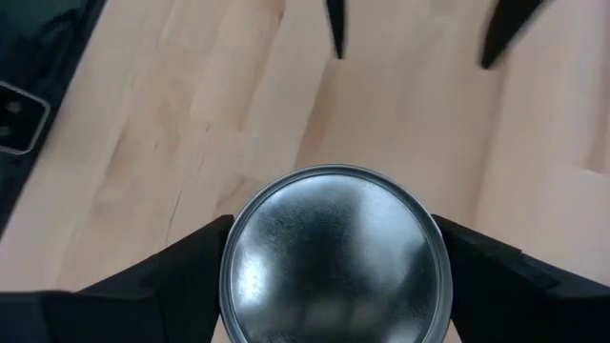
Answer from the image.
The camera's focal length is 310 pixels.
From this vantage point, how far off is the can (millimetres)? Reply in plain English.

95 millimeters.

